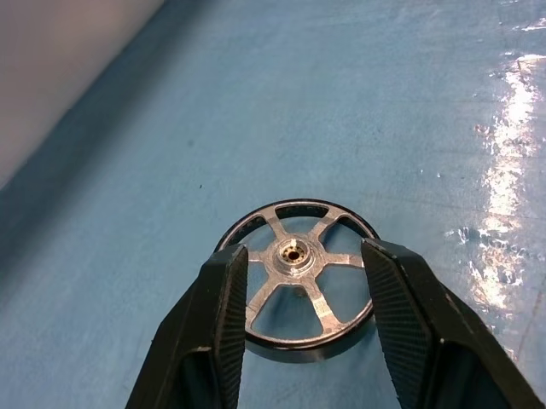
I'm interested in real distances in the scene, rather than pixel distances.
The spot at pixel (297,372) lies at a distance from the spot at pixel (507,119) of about 0.182 m.
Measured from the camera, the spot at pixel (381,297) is 0.089 m away.
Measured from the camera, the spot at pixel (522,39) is 0.215 m away.
